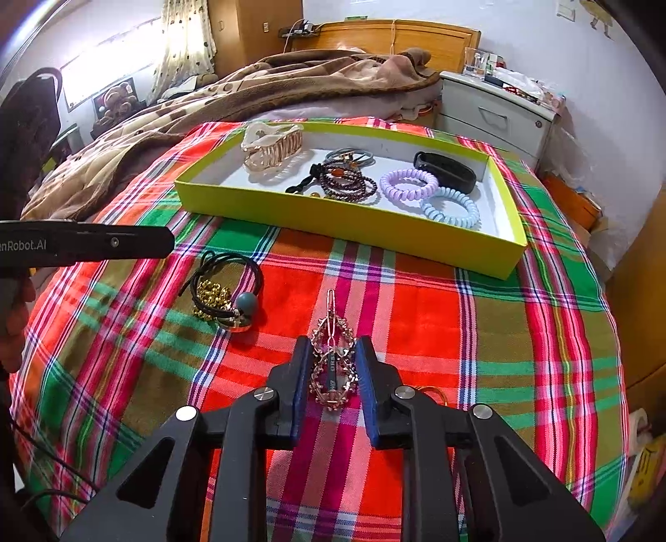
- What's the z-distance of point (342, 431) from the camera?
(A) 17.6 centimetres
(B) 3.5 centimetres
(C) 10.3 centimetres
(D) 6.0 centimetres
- (C)
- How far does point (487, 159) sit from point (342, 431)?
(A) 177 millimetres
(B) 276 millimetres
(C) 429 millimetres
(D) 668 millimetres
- (B)
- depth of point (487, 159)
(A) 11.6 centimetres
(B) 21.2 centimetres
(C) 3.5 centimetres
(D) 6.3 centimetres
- (B)
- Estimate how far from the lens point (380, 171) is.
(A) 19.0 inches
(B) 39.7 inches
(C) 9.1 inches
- (C)
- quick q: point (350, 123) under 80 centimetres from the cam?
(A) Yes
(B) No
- (A)
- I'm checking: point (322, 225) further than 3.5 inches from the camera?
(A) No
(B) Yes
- (B)
